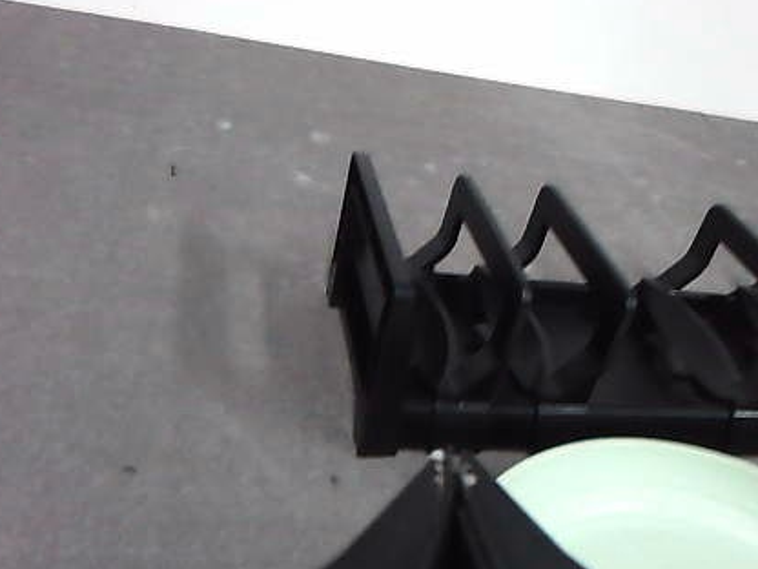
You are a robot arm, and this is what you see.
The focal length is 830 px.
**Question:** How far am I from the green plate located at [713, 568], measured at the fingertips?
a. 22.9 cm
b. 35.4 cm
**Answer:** a.

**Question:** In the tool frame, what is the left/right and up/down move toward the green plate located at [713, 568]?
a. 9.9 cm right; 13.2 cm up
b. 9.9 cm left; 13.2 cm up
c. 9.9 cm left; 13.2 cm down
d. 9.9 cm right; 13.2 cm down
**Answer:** d.

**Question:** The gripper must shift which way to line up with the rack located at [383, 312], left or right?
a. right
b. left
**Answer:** b.

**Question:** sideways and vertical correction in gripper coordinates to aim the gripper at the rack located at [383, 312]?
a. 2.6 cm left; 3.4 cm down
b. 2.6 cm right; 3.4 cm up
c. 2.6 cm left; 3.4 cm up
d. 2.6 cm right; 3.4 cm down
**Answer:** a.

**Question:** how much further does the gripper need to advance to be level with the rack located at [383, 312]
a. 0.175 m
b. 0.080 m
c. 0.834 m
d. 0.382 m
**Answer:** a.

